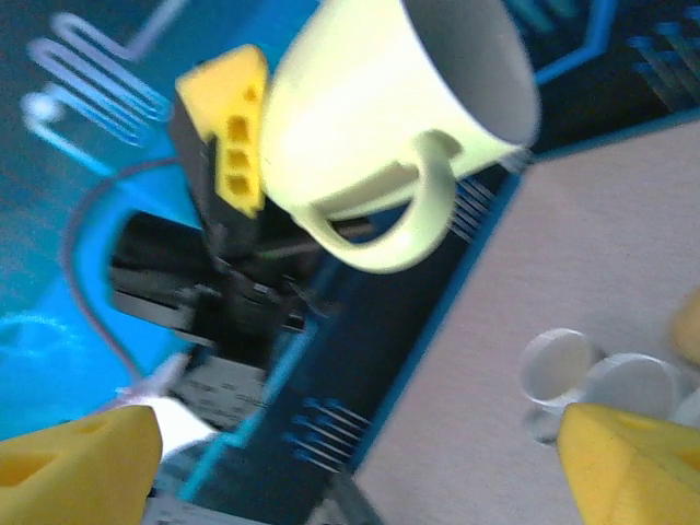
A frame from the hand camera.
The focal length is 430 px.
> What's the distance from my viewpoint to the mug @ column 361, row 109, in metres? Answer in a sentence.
Along the camera's viewing axis, the mug @ column 361, row 109 is 0.132 m out.
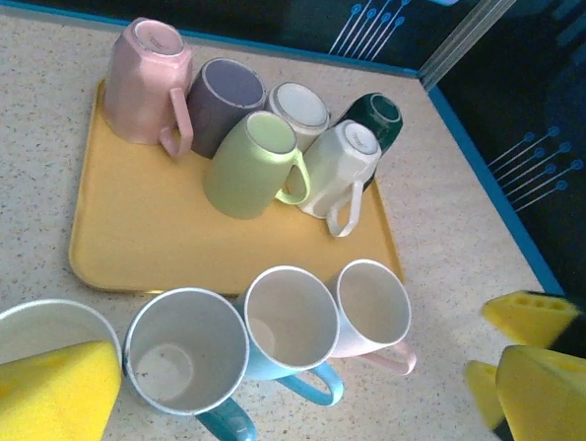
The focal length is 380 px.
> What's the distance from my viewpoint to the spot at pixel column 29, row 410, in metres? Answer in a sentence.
Along the camera's viewing axis, the spot at pixel column 29, row 410 is 0.066 m out.
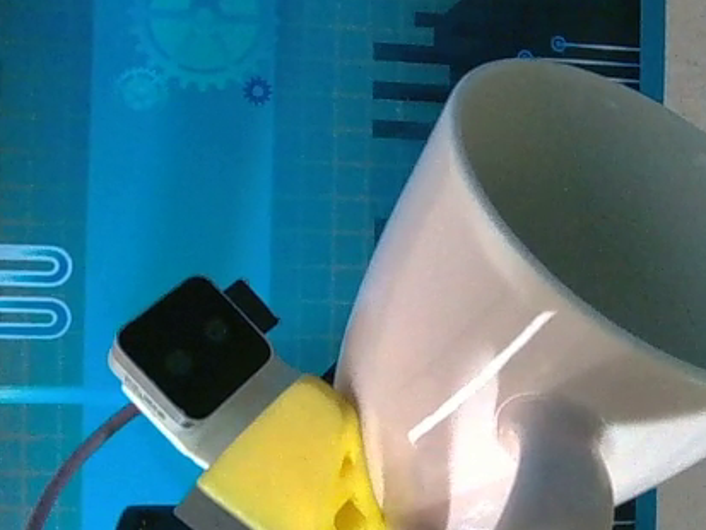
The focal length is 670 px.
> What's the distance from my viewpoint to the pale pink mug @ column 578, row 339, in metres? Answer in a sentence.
Along the camera's viewing axis, the pale pink mug @ column 578, row 339 is 0.084 m out.
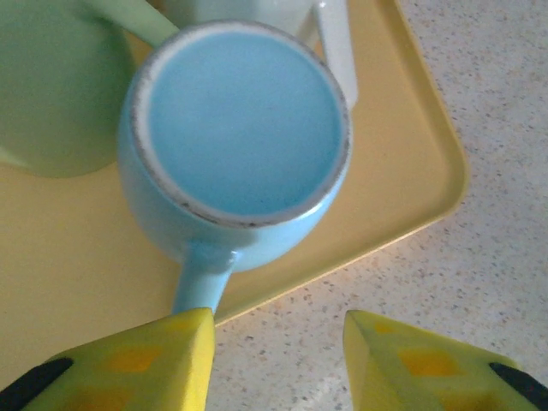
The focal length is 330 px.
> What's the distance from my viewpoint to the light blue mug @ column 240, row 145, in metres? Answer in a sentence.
Along the camera's viewing axis, the light blue mug @ column 240, row 145 is 0.083 m out.
